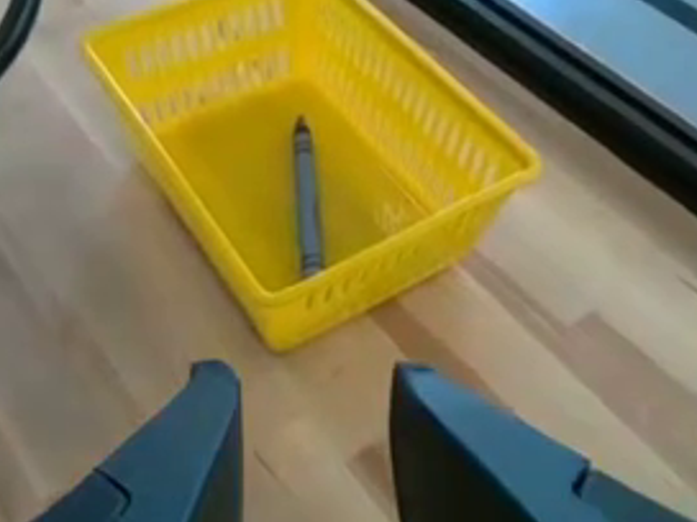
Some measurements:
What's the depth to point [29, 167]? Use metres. 0.352 metres
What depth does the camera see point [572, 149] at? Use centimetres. 38.0 centimetres
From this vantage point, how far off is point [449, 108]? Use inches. 12.5 inches
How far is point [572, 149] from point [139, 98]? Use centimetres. 19.1 centimetres
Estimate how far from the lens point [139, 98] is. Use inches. 13.7 inches
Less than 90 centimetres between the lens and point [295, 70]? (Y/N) Y
